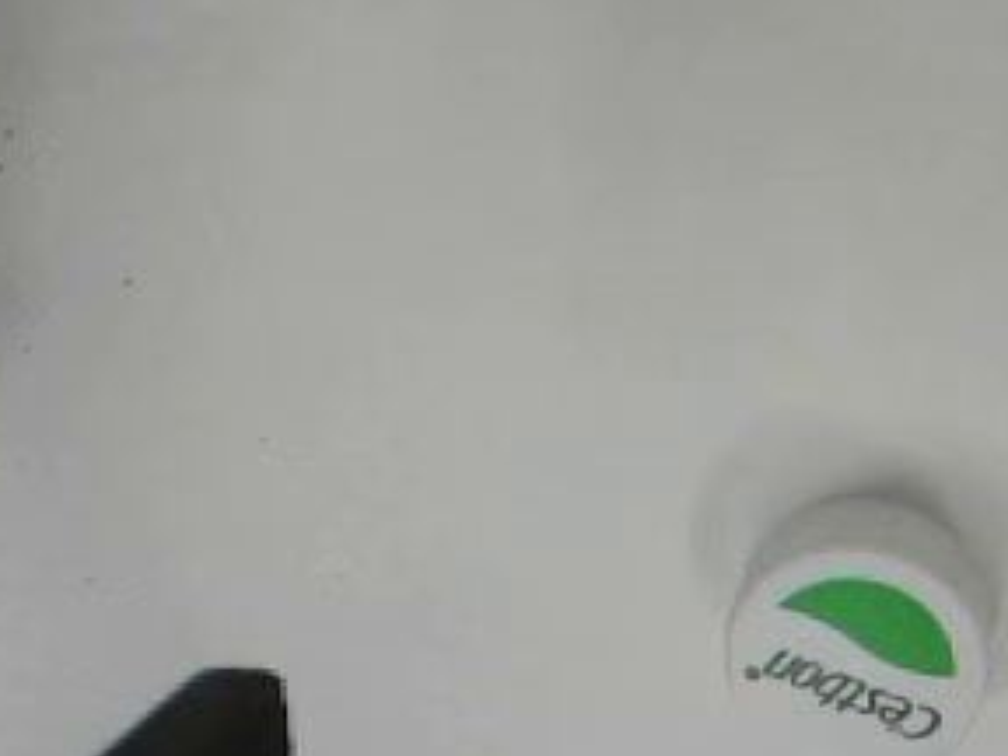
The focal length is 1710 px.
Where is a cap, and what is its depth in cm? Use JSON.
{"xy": [852, 635], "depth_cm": 18.8}
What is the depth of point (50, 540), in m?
0.21
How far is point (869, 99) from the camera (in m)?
0.17
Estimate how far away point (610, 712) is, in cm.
20.5
